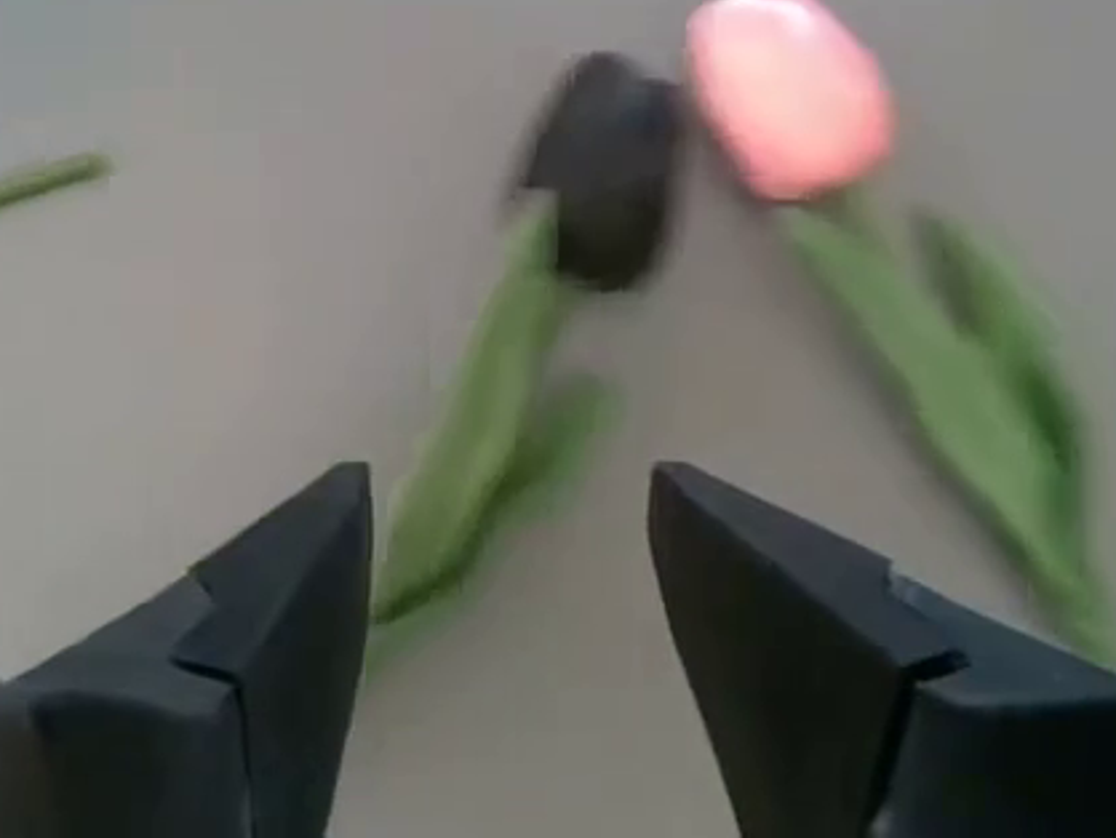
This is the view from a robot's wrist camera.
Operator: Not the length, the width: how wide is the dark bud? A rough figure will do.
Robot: ~3 cm
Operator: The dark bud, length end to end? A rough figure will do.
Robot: ~5 cm
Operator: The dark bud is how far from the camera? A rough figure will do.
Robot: ~17 cm
